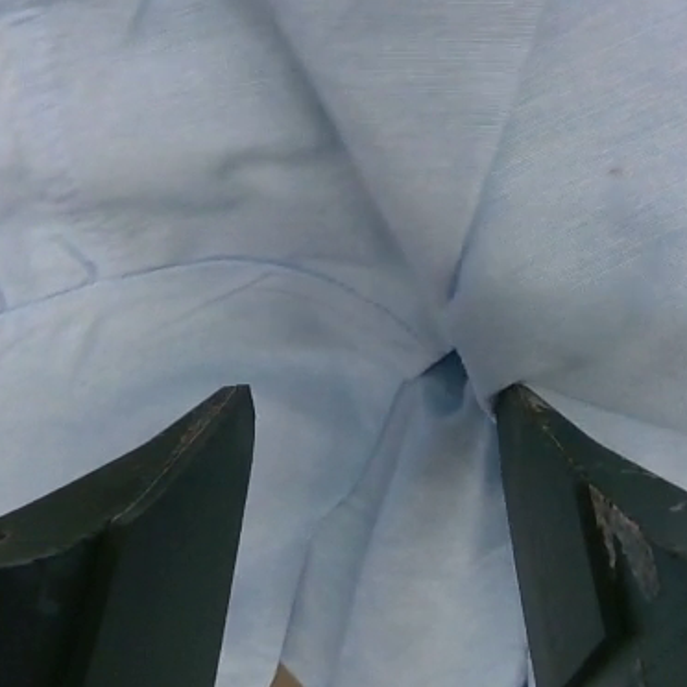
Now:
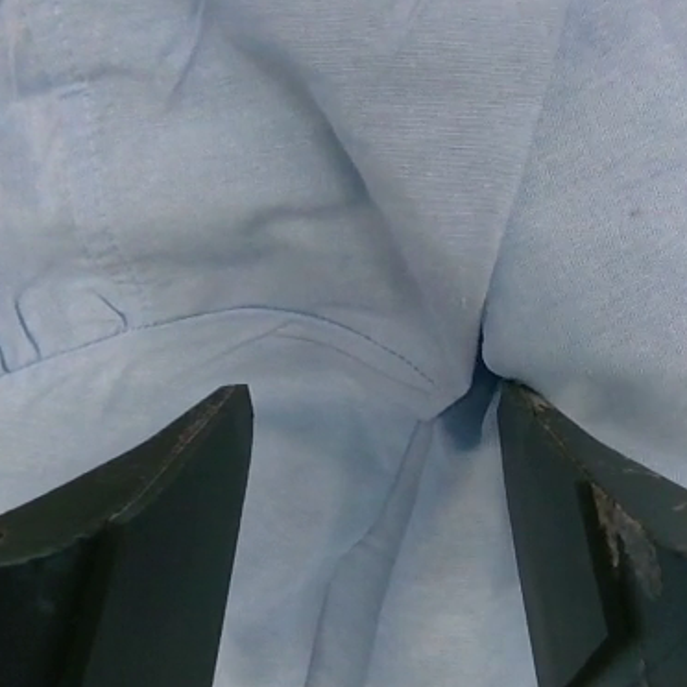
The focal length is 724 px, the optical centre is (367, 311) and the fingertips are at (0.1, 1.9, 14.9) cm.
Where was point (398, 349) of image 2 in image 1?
[383, 303]
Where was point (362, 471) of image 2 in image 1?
[345, 431]
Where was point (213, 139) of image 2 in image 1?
[177, 74]
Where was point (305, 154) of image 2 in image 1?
[275, 93]
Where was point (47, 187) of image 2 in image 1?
out of view
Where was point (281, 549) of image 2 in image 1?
[261, 511]
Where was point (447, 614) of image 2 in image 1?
[427, 578]
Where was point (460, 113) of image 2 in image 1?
[440, 53]
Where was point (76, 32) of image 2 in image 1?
out of view
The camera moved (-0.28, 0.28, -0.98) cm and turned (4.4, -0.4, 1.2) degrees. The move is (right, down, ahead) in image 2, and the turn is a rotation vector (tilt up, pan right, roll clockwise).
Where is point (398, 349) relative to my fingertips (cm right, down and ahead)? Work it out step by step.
Same point in image 1: (383, 303)
Lens distortion: small
With the camera's turn undone = (383, 303) rotated by (-4.4, 0.4, -1.2) degrees = (389, 358)
Disparity in x = 389 - 398 = -9 px, too small to triangulate
Depth by eye: about 17.5 cm
Right of the camera = (x - centre x) * depth / focal length = (398 - 367) * 17.5 / 724 = 0.7 cm
Down from the camera = (y - centre y) * depth / focal length = (349 - 311) * 17.5 / 724 = 0.9 cm
Offset = (right, down, depth) - fingertips = (0.7, 0.9, 17.5) - (0.1, 1.9, 14.9) = (0.6, -1.0, 2.6) cm
Between the fingers? no
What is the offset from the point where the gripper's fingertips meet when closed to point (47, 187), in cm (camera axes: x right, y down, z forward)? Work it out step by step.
Same point in image 1: out of view, so can't triangulate
Depth by eye: about 15.4 cm
Right of the camera = (x - centre x) * depth / focal length = (47 - 367) * 15.4 / 724 = -6.8 cm
Down from the camera = (y - centre y) * depth / focal length = (187 - 311) * 15.4 / 724 = -2.6 cm
Offset = (right, down, depth) - fingertips = (-6.8, -2.6, 15.4) - (0.1, 1.9, 14.9) = (-6.9, -4.5, 0.5) cm
Between the fingers? no
